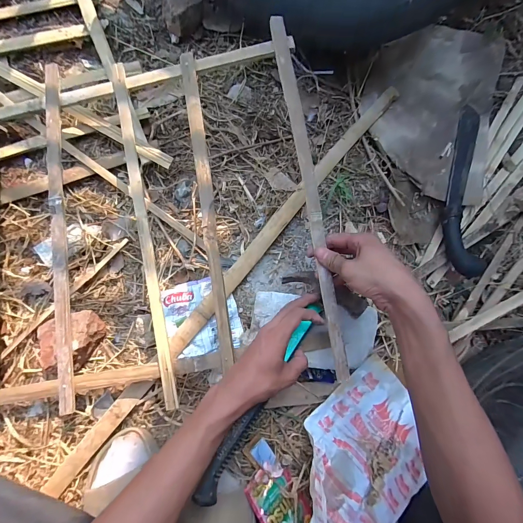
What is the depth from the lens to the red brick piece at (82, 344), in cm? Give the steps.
Edges: (38, 354), (106, 331)
Actual size across the view ~ 10.5 cm
Apparent size = sqrt((106 - 38)**2 + (354 - 331)**2) = 72 px
Focal length ~ 290 px
Distance from the camera = focal length * actual size / apparent size = 290 * 10.5 / 72 = 42.3 cm
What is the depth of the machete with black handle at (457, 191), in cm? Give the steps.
Edges: (462, 109), (469, 279)
Actual size across the view ~ 33.3 cm
Apparent size = sqrt((469 - 462)**2 + (279 - 109)**2) = 170 px
Distance from the camera = focal length * actual size / apparent size = 290 * 33.3 / 170 = 56.8 cm
